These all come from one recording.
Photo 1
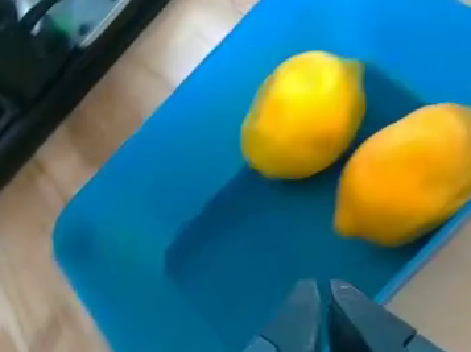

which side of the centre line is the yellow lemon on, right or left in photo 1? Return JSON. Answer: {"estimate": "right"}
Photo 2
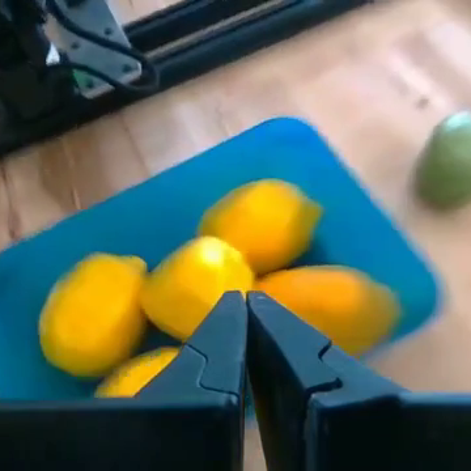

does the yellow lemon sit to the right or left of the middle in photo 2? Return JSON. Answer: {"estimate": "left"}
